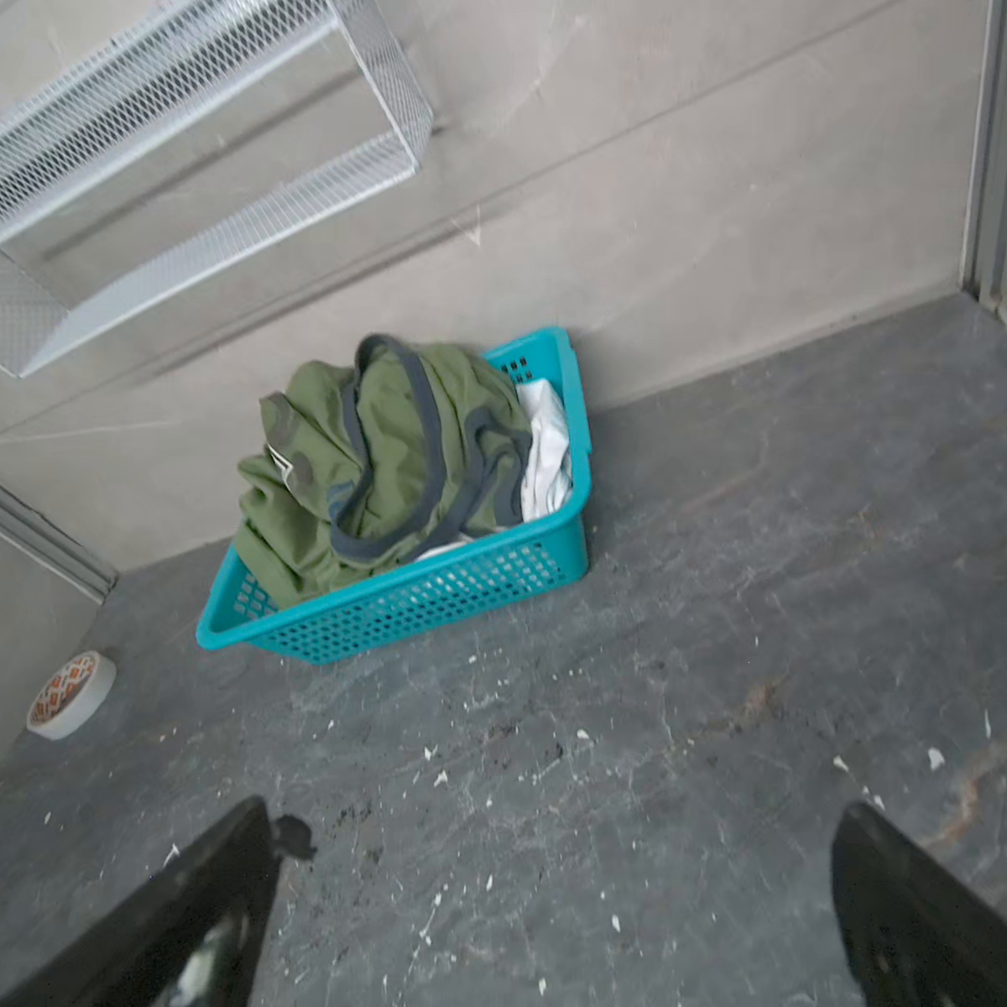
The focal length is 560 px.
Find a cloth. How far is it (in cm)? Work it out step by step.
Location: (386, 470)
Endpoints: (240, 504), (518, 402)
Apparent size = sqrt((518 - 240)^2 + (504 - 402)^2) = 296 px
Actual size: about 27.9 cm
Distance from the camera = focal length * actual size / apparent size = 560 * 27.9 / 296 = 52.8 cm
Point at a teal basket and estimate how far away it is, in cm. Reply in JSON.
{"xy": [532, 557], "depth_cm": 43.4}
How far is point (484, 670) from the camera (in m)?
0.461
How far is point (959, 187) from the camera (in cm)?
50.5
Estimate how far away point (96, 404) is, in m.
0.667
